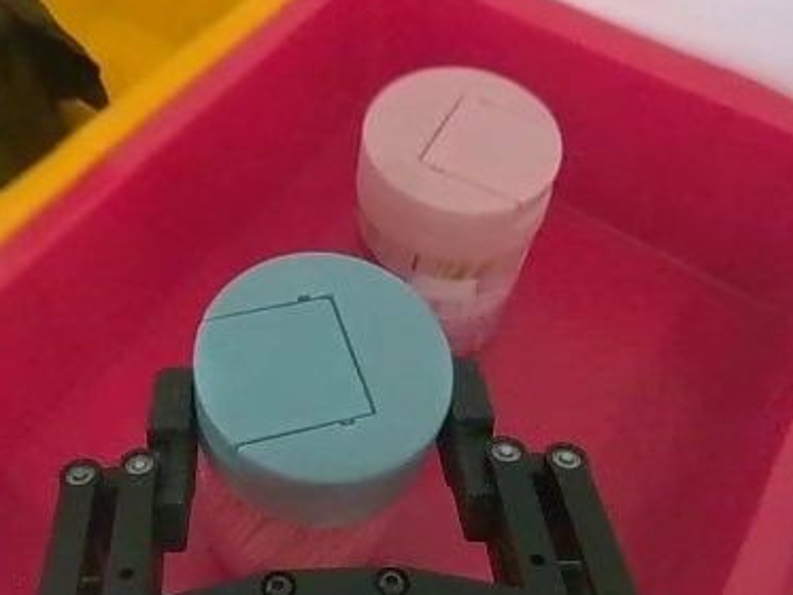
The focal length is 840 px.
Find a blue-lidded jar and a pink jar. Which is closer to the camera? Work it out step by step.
Blue-lidded jar: at (296, 389), depth: about 15.8 cm
Pink jar: at (456, 200), depth: about 19.4 cm
Depths: 15.8 < 19.4
Closer: blue-lidded jar
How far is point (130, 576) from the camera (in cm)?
12.8
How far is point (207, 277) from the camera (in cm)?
27.3
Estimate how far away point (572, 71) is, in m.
0.26
